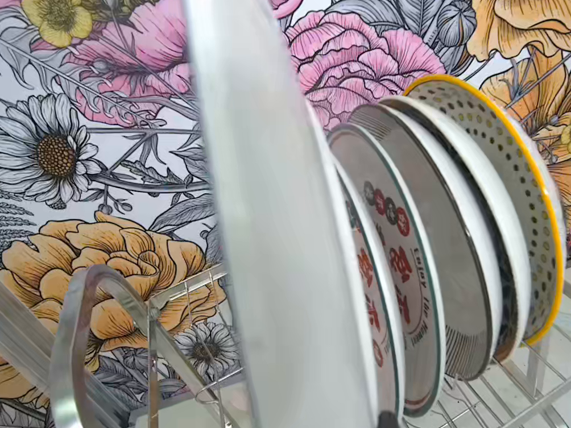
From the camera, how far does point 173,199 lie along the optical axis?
0.551 m

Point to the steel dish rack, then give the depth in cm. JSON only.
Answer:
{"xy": [512, 423], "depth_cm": 19.3}

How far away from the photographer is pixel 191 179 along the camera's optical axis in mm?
538

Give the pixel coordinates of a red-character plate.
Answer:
[393,269]

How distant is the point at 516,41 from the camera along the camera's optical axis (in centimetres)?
45.6

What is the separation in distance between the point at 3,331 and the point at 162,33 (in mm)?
426

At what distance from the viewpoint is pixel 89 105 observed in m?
0.489

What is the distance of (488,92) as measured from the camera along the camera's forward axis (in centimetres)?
48.7

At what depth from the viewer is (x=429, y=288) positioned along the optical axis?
0.183m

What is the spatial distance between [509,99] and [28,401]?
78.6 cm

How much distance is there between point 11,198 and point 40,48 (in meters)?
0.180

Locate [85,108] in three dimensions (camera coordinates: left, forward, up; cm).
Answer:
(21.6, 49.1, 11.1)

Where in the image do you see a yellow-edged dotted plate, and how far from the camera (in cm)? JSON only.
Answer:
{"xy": [505, 170], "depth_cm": 19.8}

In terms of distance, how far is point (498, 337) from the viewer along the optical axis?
0.203 metres

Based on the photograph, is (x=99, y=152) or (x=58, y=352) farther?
(x=99, y=152)

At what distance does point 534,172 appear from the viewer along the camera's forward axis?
0.185 meters

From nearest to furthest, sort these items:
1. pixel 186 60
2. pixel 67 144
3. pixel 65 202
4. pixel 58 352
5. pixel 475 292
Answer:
pixel 475 292
pixel 58 352
pixel 186 60
pixel 67 144
pixel 65 202

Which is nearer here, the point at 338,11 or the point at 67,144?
the point at 338,11

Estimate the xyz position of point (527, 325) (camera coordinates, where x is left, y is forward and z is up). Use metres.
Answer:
(-0.144, 0.205, -0.062)

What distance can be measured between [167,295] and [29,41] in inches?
11.23

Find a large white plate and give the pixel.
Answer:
[281,275]
